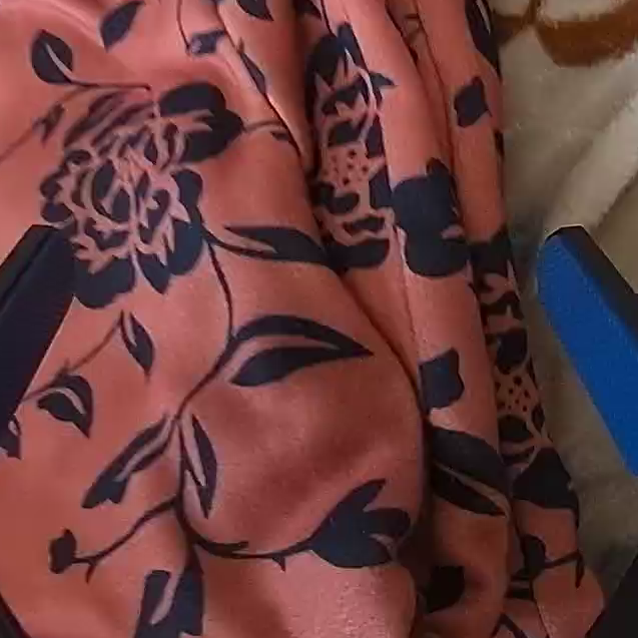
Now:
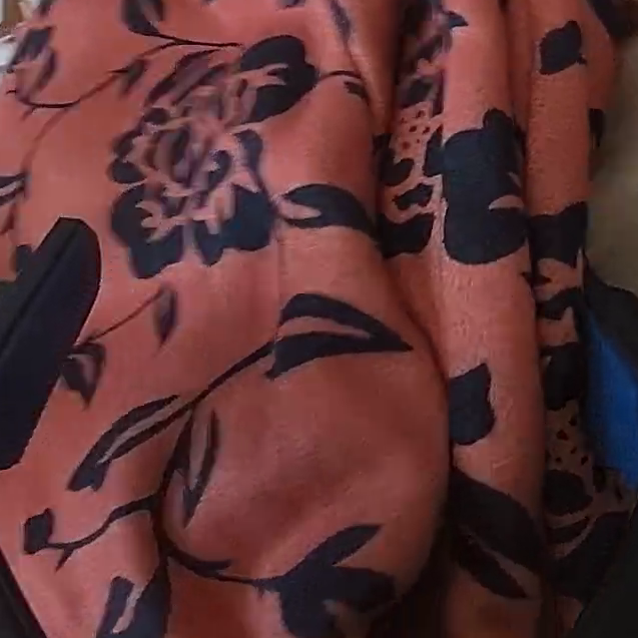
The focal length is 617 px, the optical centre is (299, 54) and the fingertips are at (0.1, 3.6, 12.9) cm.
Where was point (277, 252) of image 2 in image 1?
[216, 271]
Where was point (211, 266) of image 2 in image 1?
[164, 293]
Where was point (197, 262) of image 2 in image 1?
[151, 290]
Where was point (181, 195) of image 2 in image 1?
[117, 229]
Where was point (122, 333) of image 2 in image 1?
[98, 363]
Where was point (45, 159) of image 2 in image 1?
out of view
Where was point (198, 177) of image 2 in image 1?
[137, 214]
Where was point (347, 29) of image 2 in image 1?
[261, 82]
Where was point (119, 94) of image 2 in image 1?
[41, 141]
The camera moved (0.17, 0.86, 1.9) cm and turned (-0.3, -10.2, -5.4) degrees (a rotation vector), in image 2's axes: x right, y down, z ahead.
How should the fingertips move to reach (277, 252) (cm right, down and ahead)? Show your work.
Match in image 1: (216, 271)
Lens distortion: too large to triangulate
Depth ≈ 11.8 cm
Right of the camera = (x - centre x) · depth / focal length = (277 - 299) · 11.8 / 617 = -0.4 cm
Down from the camera = (y - centre y) · depth / focal length = (252 - 54) · 11.8 / 617 = 3.8 cm
Offset = (right, down, depth) - fingertips = (-0.4, 3.8, 11.8) - (0.1, 3.6, 12.9) = (-0.5, 0.2, -1.1) cm
Between the fingers? yes
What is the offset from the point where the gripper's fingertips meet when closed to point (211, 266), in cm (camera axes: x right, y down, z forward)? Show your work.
Match in image 1: (164, 293)
Lens distortion: too large to triangulate
Depth ≈ 12.9 cm
Right of the camera ≈ -1.9 cm
Down from the camera ≈ 4.7 cm
Offset = (right, down, depth) - fingertips = (-1.9, 4.7, 12.9) - (0.1, 3.6, 12.9) = (-2.0, 1.1, 0.0) cm
Between the fingers? maybe
